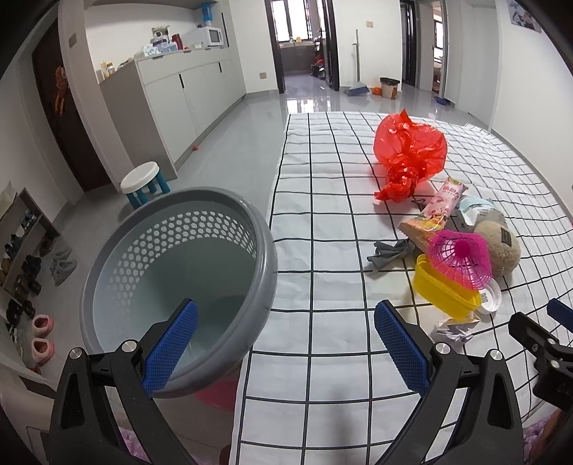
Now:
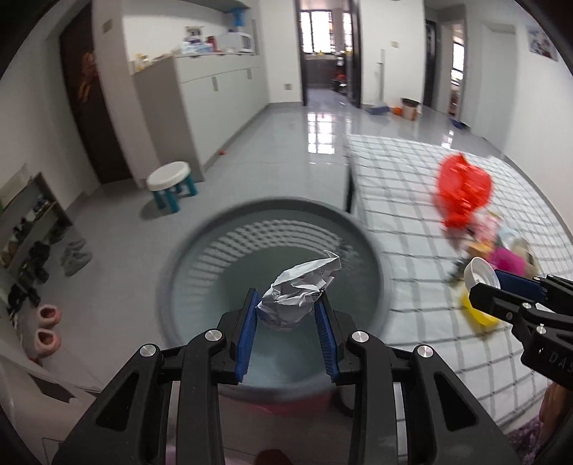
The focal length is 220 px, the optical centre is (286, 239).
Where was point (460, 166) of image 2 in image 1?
[401, 126]
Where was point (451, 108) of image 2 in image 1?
[434, 86]
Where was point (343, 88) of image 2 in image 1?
[322, 72]
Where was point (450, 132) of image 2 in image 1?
[435, 110]
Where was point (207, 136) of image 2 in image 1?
[177, 134]
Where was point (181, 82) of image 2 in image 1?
[145, 85]
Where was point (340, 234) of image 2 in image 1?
[240, 222]
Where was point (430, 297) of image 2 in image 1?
[335, 294]
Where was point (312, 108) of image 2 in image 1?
[289, 94]
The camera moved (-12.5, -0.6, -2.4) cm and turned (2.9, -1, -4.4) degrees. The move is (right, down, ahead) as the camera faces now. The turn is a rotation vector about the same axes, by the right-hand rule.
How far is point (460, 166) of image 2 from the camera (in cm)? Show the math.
In image 1: (401, 126)
Lens distortion: too large to triangulate
Depth: about 27.4 cm
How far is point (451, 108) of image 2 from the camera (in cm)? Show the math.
In image 1: (434, 86)
Lens distortion: too large to triangulate
Depth: about 295.1 cm
